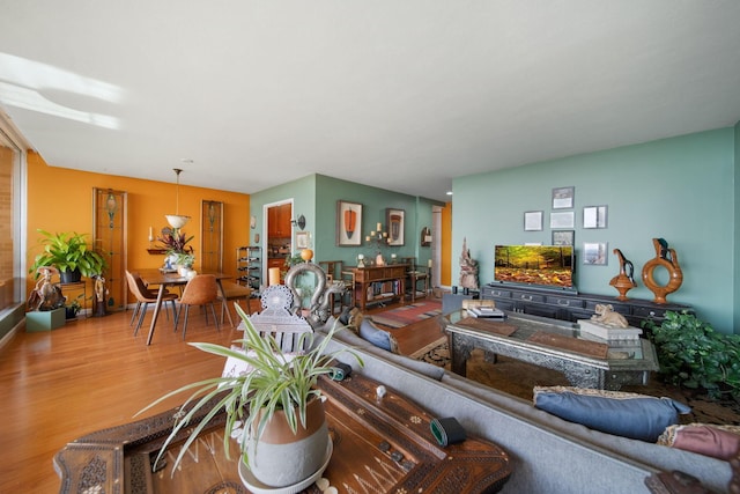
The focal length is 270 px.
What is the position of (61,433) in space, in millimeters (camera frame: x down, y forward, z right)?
(1186, 1729, -1962)

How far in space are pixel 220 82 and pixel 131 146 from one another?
7.40 ft

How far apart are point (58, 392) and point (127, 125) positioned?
8.07ft

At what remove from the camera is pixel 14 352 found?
113 inches

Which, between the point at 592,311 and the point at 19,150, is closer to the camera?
the point at 592,311

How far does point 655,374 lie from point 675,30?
2.90 m

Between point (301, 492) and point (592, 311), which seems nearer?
point (301, 492)

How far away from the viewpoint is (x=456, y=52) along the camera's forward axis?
1.69 meters

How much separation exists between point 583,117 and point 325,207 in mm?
3581

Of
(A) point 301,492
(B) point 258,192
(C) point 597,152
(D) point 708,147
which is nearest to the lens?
(A) point 301,492

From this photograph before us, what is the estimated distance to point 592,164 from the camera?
3459 mm

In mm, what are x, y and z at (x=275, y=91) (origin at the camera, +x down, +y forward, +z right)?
(-1221, 2141, -743)

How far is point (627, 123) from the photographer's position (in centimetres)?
263

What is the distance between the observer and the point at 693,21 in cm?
144

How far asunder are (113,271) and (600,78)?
7021 millimetres

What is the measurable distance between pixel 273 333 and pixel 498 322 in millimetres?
2046

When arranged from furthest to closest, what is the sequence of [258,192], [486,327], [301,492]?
[258,192], [486,327], [301,492]

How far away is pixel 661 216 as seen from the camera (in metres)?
3.05

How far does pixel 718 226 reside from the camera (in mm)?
2764

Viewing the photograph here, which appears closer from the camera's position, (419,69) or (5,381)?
(419,69)

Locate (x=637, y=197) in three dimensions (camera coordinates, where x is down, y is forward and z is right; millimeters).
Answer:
(-584, 3191, 3146)

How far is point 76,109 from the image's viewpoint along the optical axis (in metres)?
2.41

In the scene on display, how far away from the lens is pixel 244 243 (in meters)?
6.48
